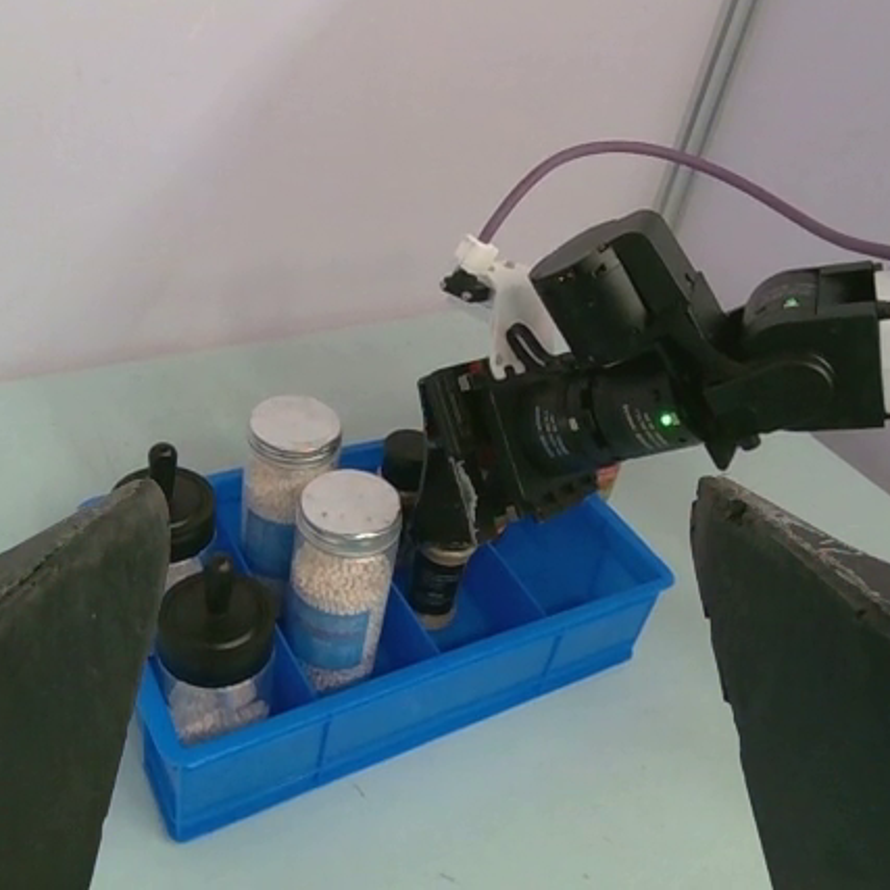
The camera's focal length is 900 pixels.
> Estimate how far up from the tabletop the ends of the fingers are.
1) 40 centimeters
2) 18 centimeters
1
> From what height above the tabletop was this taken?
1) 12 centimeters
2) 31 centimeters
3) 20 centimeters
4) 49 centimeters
4
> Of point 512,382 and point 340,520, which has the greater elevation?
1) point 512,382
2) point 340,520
1
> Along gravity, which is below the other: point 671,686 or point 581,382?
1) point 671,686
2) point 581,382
1
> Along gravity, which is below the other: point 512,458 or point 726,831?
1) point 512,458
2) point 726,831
2
